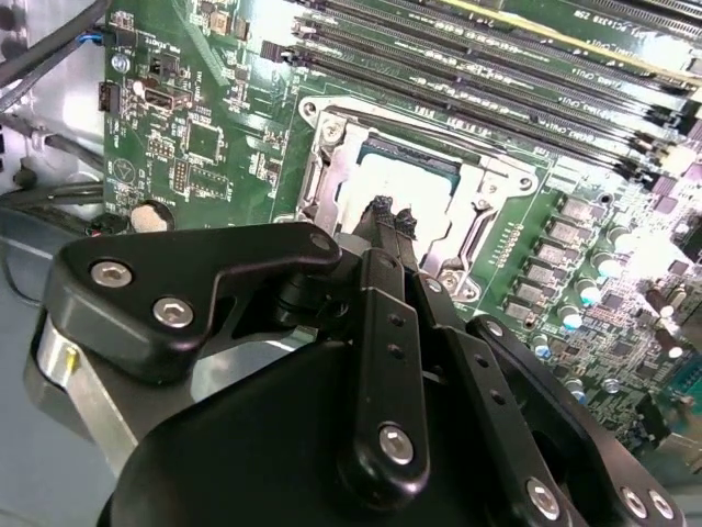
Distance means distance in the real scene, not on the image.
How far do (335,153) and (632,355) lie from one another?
0.165 m

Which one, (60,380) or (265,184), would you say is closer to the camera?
(60,380)

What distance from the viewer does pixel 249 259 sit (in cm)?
9.2

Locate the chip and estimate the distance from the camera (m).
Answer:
(412, 175), 0.178 m

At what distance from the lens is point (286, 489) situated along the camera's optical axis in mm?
57

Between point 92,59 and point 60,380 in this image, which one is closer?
point 60,380

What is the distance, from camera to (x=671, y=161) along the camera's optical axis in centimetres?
14.8

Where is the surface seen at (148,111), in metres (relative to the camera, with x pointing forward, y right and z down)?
(0.198, -0.092, -0.069)

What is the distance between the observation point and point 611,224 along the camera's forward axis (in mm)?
177

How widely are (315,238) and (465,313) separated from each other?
118 millimetres

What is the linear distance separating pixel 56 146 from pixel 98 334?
0.712 ft

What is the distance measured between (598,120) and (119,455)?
0.584 feet

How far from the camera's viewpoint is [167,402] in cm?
6.9

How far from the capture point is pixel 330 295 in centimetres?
11.1

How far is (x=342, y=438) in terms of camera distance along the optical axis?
2.56 inches

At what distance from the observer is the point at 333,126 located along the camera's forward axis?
0.585ft

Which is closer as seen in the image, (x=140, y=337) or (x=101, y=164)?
(x=140, y=337)

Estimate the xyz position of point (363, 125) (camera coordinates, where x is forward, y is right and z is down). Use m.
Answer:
(0.176, 0.006, -0.055)
